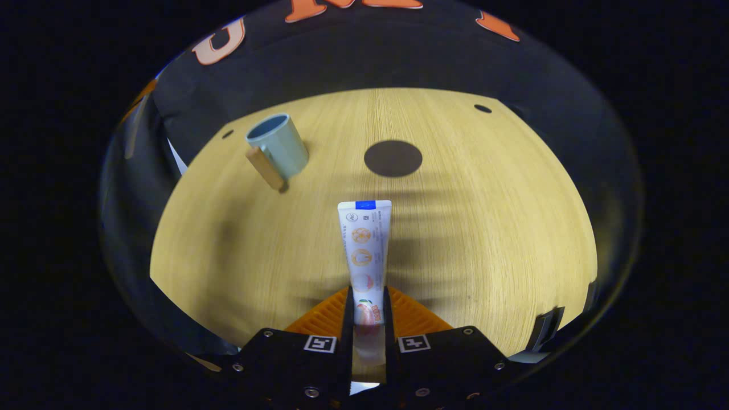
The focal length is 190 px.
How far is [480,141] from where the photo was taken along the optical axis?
0.897 ft

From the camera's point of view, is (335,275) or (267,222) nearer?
(335,275)

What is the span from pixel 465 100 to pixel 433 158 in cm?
36.4

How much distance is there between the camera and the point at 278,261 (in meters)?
0.194

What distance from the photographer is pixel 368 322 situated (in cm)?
11.6

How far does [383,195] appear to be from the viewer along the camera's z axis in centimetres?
22.8

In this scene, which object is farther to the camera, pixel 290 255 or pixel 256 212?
pixel 256 212

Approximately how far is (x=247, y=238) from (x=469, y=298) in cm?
29.0

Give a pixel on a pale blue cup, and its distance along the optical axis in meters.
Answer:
(278, 145), 0.214 meters

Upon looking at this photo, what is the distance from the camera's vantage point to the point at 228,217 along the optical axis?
0.794 feet

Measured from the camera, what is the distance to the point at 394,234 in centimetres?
19.8

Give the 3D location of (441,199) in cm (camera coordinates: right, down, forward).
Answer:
(9.6, -1.5, 21.5)

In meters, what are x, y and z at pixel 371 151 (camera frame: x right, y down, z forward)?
(0.010, -0.107, 0.278)

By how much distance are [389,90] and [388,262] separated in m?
0.547

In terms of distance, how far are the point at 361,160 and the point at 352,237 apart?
189mm

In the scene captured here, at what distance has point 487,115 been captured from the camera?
1.100 feet

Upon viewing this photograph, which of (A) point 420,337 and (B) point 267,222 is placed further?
(B) point 267,222

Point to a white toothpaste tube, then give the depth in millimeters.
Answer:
[364, 239], 111 millimeters

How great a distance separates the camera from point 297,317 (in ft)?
0.509

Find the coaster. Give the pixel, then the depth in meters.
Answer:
(393, 158), 0.263 meters

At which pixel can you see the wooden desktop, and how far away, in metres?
[484, 228], 0.186 metres
